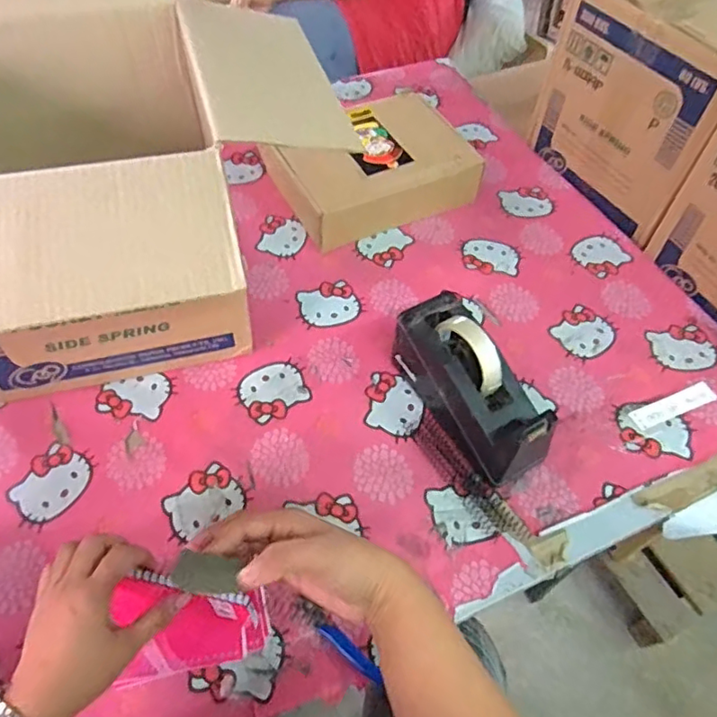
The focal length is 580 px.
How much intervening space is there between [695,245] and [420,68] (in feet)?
2.056

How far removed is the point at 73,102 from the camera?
67.8 cm

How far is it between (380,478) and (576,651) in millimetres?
841

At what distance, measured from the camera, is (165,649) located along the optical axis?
49.5cm

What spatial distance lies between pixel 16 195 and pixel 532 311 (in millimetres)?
596

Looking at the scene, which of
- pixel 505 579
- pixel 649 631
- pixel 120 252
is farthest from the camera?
pixel 649 631

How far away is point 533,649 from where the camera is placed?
47.04 inches

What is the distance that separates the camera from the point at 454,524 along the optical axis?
1.970 feet

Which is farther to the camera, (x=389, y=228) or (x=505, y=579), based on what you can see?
(x=389, y=228)

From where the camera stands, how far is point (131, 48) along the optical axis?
67.1 centimetres

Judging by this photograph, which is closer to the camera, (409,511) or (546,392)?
(409,511)

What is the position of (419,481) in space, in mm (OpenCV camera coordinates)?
(66, 134, 626)

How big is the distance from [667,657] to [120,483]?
113.0cm

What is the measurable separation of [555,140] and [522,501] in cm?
59.6

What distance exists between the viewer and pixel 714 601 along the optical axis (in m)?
1.201

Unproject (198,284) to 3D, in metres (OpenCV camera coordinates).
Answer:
(-0.117, -0.054, 0.420)

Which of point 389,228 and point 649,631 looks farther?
point 649,631

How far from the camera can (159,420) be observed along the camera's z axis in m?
0.659

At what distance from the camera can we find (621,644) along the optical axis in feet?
3.857

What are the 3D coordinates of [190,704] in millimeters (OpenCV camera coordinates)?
(-147, 302, 499)

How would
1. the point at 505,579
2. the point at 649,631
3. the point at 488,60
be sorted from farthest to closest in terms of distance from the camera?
the point at 488,60
the point at 649,631
the point at 505,579

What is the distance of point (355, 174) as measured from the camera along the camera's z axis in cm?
80.9

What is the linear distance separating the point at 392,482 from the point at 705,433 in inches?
14.48
